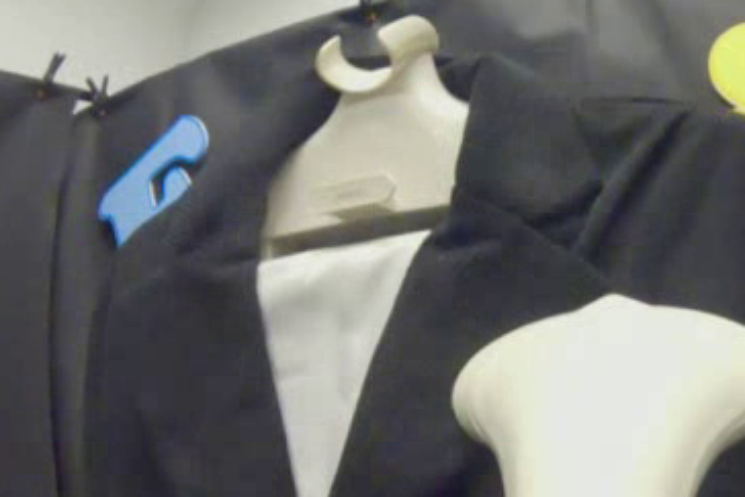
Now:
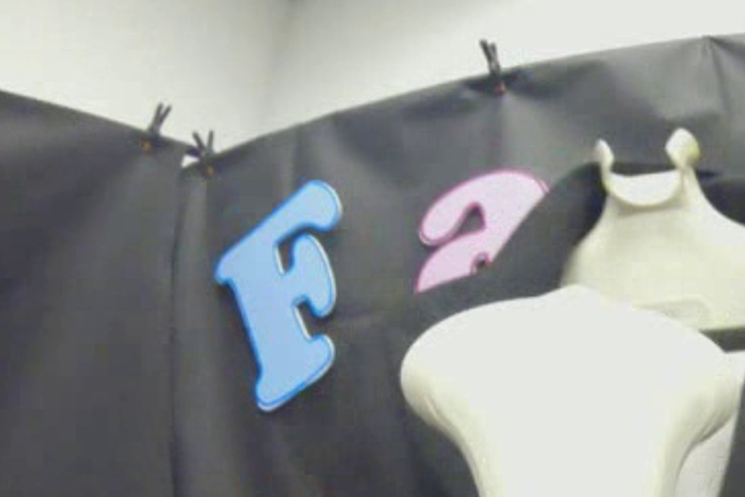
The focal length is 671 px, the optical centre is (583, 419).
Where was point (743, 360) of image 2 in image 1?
[419, 240]
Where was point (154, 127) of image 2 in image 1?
[48, 76]
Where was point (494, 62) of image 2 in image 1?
out of view
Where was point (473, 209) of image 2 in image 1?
hidden
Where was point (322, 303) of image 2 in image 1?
hidden
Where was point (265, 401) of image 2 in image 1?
hidden
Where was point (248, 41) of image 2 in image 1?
out of view
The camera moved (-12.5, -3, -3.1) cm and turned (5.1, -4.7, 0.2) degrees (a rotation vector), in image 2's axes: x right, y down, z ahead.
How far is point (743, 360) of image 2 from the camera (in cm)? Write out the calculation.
Same point in image 1: (419, 240)
Lens distortion: too large to triangulate
Depth by eye ≈ 31.4 cm
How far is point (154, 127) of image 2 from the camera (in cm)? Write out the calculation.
Same point in image 1: (48, 76)
Lens distortion: too large to triangulate
Depth by eye ≈ 93.9 cm
